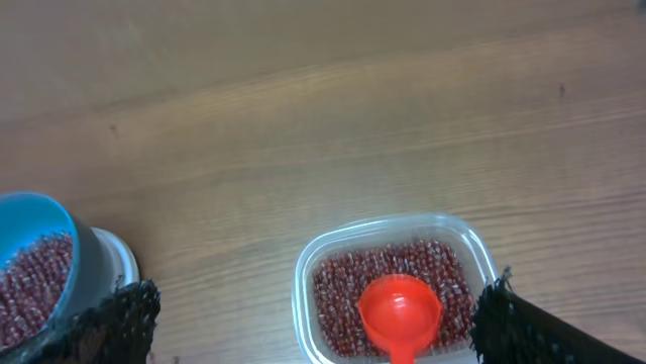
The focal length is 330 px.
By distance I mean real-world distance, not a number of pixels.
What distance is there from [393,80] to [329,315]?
316 mm

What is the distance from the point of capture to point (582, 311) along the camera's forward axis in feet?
0.95

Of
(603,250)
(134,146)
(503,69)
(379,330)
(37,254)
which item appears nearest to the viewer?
(379,330)

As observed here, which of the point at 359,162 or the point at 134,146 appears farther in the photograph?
the point at 134,146

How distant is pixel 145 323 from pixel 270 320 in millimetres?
261

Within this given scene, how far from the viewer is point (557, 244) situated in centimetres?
32.1

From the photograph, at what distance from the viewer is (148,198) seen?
0.42m

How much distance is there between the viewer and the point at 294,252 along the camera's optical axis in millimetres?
358

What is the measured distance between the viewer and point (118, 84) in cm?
47.5

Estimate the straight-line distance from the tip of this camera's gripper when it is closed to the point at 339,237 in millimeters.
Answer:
192

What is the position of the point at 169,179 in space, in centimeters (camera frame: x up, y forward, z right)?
(0.1, 42.7, -19.8)

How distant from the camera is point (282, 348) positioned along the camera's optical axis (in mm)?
315

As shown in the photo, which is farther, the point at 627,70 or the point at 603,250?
the point at 627,70

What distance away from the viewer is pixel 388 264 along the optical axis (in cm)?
30.3

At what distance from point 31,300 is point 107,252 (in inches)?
2.97

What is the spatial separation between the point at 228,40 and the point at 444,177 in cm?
32.4

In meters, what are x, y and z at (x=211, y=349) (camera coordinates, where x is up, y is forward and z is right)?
(-0.168, 0.324, -0.108)

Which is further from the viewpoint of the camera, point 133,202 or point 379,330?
point 133,202

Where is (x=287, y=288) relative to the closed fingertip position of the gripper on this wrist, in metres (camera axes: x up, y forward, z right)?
(-0.078, 0.246, -0.034)

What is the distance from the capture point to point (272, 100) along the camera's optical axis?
18.24 inches

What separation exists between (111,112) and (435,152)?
18.76 inches

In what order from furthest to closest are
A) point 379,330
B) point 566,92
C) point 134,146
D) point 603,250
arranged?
point 134,146 > point 566,92 > point 603,250 > point 379,330

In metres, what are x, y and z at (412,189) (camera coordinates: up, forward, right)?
(-0.010, 0.370, 0.104)

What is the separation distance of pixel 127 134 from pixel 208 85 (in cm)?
13.7

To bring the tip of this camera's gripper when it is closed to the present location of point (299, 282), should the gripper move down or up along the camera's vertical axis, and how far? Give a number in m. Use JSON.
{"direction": "down", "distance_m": 0.049}

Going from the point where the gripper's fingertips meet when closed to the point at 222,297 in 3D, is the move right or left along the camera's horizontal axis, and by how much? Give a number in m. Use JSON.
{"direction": "left", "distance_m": 0.103}

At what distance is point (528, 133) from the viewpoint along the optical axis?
381 millimetres
